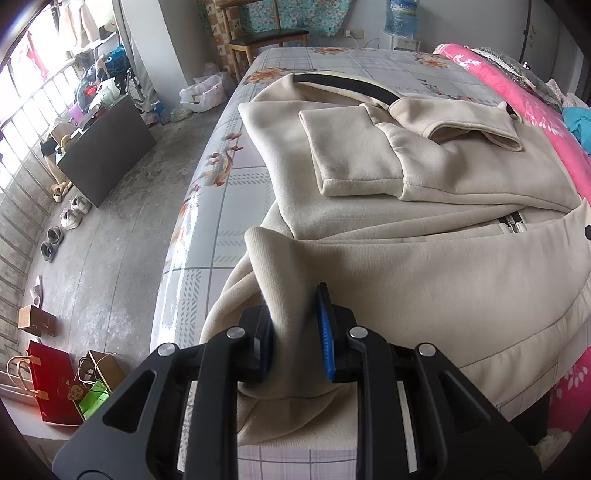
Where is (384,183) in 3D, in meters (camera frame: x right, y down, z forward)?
(0.063, -0.038, 0.153)

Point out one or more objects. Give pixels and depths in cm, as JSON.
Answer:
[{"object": "bed", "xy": [221, 206], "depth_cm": 18.0}, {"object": "beige jacket", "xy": [424, 206], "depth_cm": 15.2}]

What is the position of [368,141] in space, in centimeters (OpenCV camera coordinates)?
(5.9, -7.9, 17.3)

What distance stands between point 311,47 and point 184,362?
0.68 m

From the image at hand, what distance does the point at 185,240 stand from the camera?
169 mm

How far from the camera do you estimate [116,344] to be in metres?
0.57

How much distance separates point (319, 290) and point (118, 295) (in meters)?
0.93

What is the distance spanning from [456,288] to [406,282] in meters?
0.04

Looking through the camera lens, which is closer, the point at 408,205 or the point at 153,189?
the point at 408,205

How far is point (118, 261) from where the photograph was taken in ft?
2.44

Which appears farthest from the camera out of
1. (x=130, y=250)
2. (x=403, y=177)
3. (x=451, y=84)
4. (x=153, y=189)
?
(x=153, y=189)

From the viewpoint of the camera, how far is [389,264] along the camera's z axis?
0.410ft

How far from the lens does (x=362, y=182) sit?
15.3cm

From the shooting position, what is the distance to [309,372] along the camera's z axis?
0.316 ft

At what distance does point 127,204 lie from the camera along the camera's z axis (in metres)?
0.91

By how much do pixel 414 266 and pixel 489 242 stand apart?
0.246ft

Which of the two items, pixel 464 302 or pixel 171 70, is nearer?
pixel 464 302

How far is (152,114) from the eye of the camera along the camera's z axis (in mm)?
1251
